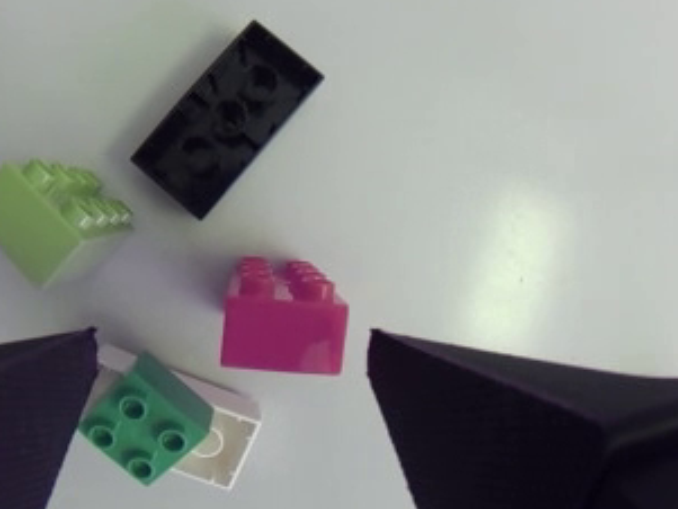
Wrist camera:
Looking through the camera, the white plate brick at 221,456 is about 17.2 cm away.
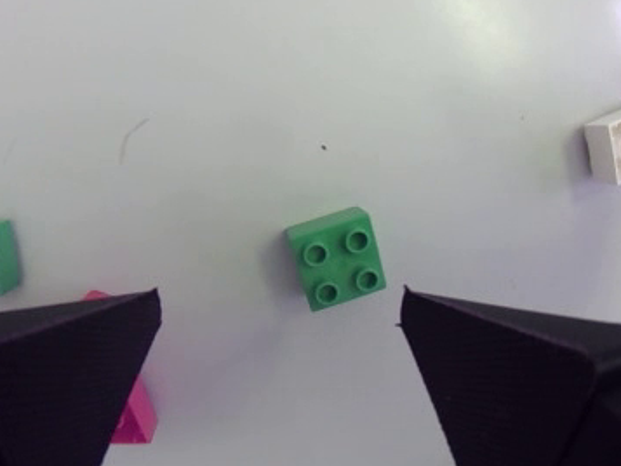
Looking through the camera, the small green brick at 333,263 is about 14.9 cm away.
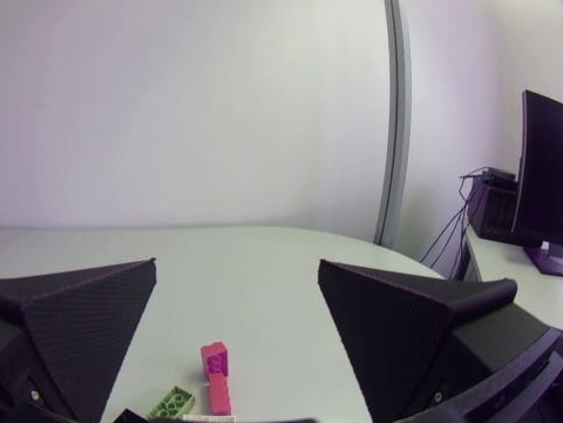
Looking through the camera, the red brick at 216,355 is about 31.0 cm away.
